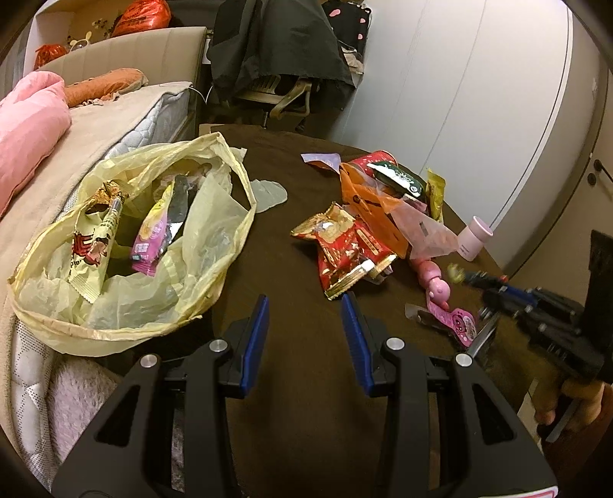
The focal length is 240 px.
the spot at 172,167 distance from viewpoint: 0.271 m
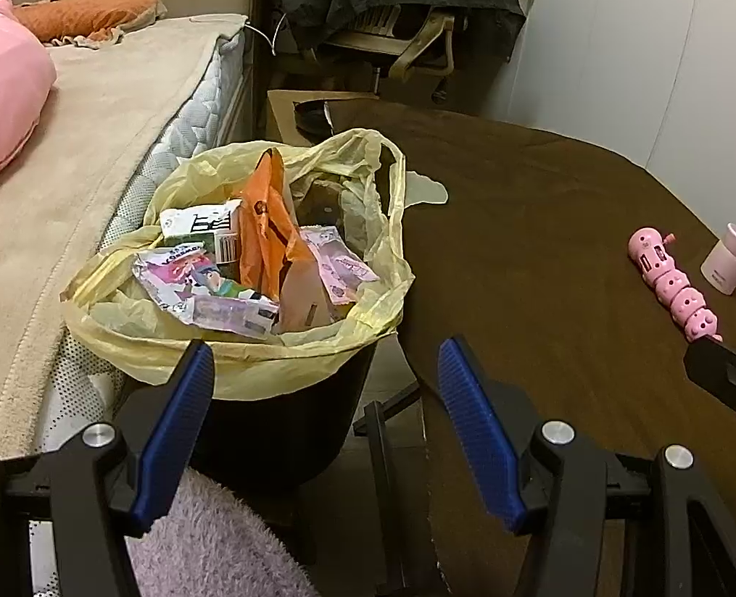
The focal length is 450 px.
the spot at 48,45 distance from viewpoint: 0.744 m
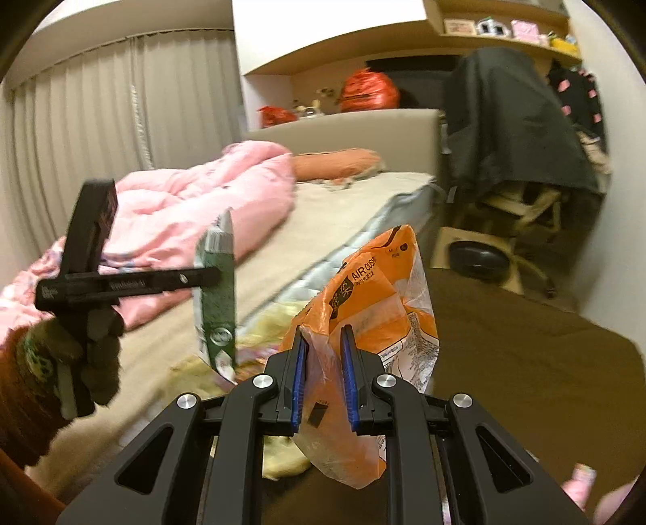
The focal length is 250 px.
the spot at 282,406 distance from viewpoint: 0.069 m
